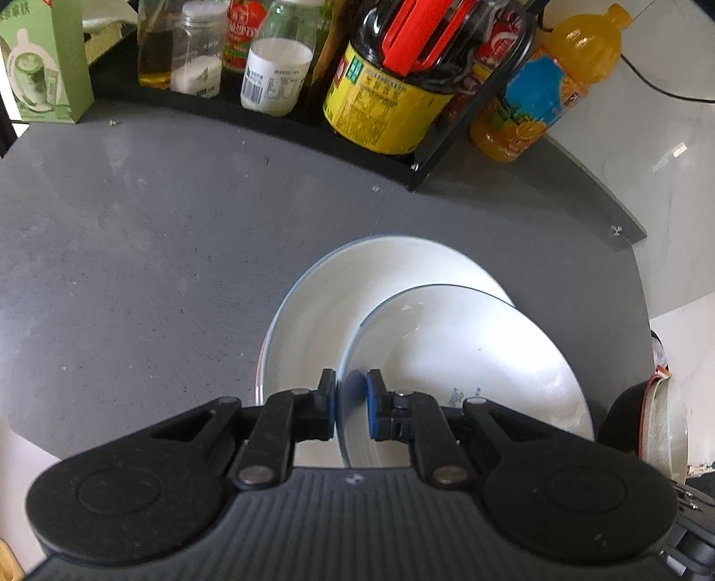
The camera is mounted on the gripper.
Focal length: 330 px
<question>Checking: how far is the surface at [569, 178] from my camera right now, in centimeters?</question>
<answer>I'd say 45.2 centimeters.</answer>
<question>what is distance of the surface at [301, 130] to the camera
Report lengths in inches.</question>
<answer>Depth: 10.3 inches.</answer>
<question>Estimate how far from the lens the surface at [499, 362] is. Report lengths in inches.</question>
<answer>Approximately 7.4 inches.</answer>
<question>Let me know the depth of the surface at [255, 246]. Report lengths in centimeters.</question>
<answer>22.9 centimeters, roughly.</answer>
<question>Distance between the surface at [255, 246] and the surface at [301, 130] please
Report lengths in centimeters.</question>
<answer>roughly 11.6 centimeters</answer>
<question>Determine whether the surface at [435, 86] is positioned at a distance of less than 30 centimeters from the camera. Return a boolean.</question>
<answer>True</answer>
